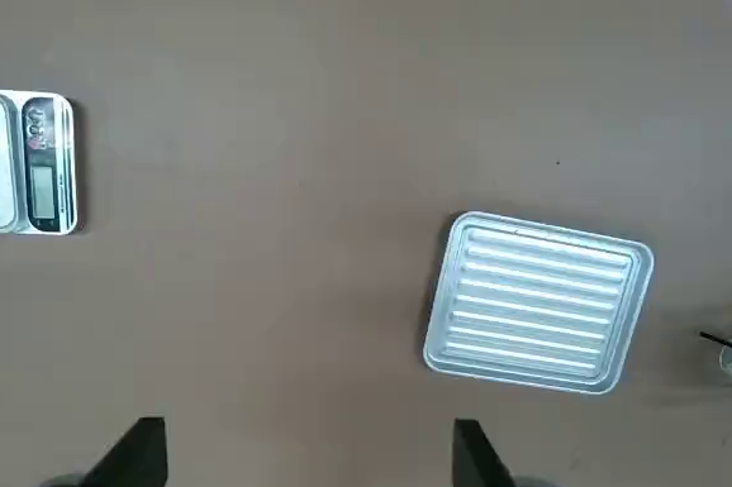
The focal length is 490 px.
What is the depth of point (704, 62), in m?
0.558
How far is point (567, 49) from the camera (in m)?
0.545
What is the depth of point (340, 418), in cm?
61.6
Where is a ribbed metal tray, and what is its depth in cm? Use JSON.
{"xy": [537, 301], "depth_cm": 59.9}
